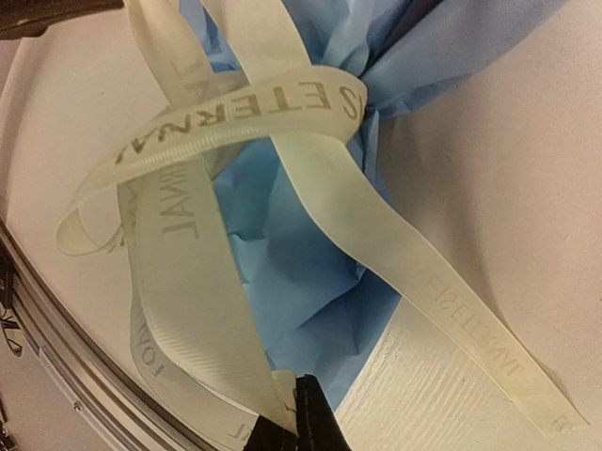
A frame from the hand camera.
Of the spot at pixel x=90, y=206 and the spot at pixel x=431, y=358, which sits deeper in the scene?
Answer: the spot at pixel x=90, y=206
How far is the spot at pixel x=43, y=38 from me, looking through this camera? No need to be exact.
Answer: approx. 307 millimeters
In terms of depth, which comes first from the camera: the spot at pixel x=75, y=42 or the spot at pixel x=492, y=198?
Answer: the spot at pixel x=492, y=198
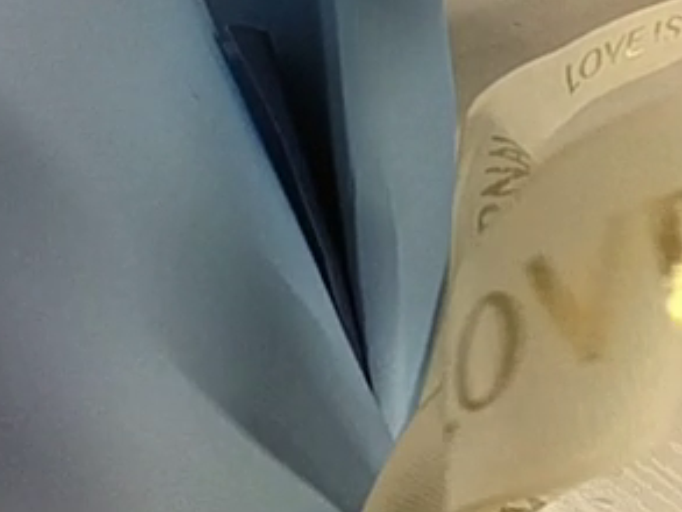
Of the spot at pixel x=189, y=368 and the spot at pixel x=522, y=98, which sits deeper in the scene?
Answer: the spot at pixel x=522, y=98
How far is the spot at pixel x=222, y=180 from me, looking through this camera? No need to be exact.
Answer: approx. 104 millimeters
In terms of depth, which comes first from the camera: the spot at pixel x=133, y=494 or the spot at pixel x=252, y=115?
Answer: the spot at pixel x=133, y=494
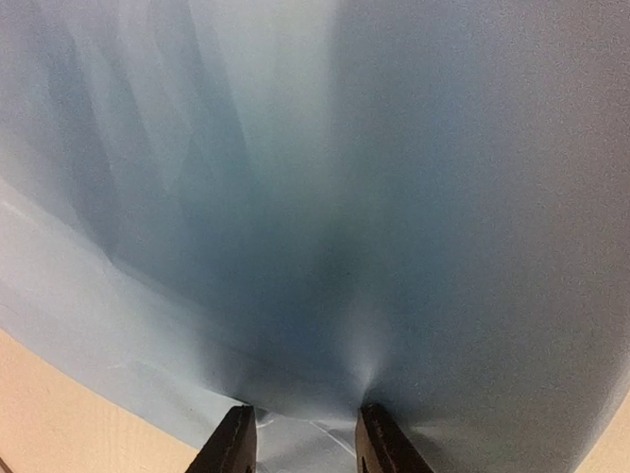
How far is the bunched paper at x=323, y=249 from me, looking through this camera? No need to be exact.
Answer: approx. 97 millimeters
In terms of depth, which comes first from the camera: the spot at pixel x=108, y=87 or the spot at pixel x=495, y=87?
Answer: the spot at pixel x=495, y=87
